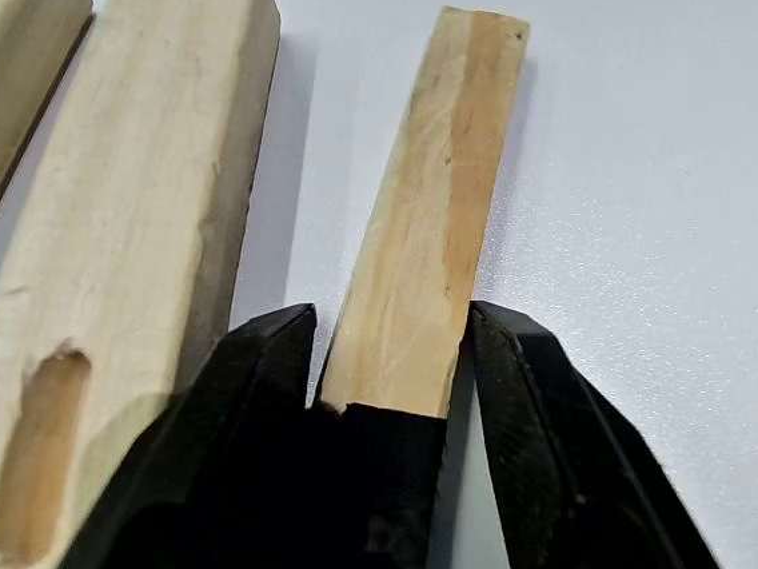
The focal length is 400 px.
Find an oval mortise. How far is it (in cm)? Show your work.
Pixel: (34, 476)
Opposite edges: (6, 451), (68, 465)
Span in the image = √((68 − 6)² + (465 − 451)²) = 64 px
True span ≈ 1.2 cm
Distance from the camera = focal length × true span ÷ span in the image = 400 × 1.2 ÷ 64 = 7.5 cm
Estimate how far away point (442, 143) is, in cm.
10.7
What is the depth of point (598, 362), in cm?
10.0
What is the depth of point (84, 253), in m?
0.093
